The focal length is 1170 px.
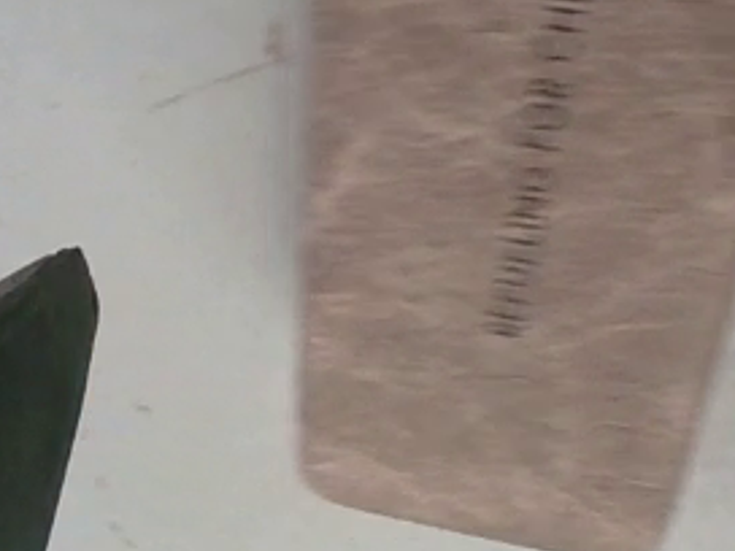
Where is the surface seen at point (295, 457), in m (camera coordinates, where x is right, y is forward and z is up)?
(-0.015, 0.259, -0.039)

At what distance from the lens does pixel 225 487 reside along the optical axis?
270 millimetres

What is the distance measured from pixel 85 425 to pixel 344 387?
95 millimetres

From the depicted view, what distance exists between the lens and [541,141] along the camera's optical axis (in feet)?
0.52

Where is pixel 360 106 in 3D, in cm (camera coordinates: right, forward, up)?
(-0.1, 16.3, 2.4)

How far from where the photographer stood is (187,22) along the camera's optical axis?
0.20m

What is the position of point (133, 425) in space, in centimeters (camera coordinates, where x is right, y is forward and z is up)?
(-5.1, 26.5, -3.2)

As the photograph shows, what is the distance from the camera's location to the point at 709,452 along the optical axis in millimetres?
230

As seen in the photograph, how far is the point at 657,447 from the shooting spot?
0.615 ft

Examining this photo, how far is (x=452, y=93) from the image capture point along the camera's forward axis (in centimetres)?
15.7

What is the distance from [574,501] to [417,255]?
5.4cm

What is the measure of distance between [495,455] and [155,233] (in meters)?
0.08

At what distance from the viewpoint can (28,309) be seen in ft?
0.42

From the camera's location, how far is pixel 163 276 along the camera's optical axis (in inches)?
9.29

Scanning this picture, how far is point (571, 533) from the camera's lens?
20.5 centimetres

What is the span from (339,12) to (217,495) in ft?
0.48

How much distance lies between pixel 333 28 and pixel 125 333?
0.365 ft
